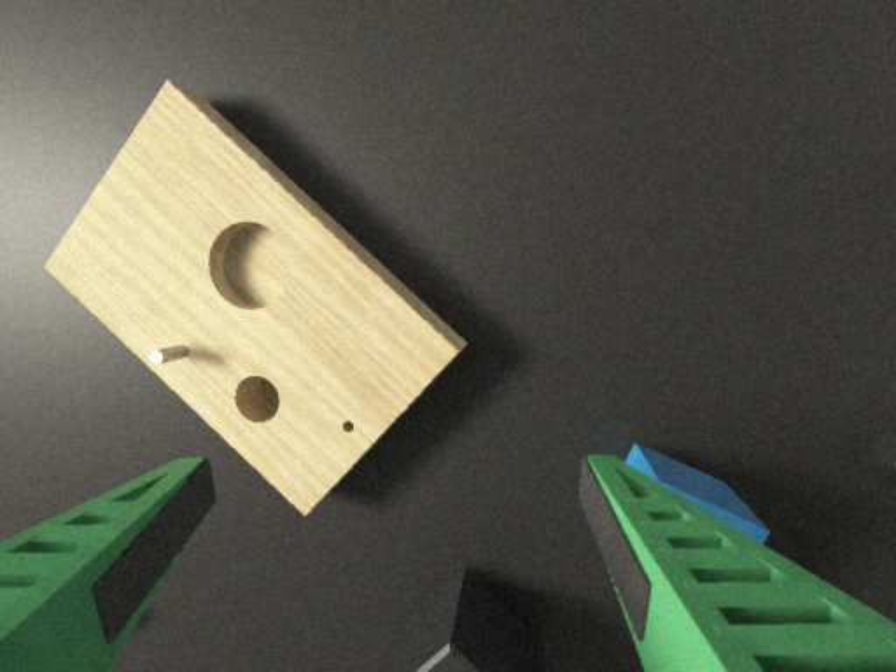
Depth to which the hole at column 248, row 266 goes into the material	0.8 centimetres
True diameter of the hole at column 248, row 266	2.9 centimetres
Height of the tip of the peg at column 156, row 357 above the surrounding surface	1.2 centimetres
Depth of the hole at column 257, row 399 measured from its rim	1.7 centimetres
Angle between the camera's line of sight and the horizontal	78 degrees
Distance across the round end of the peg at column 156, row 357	0.5 centimetres
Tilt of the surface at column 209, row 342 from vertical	90 degrees
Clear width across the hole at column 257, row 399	1.7 centimetres
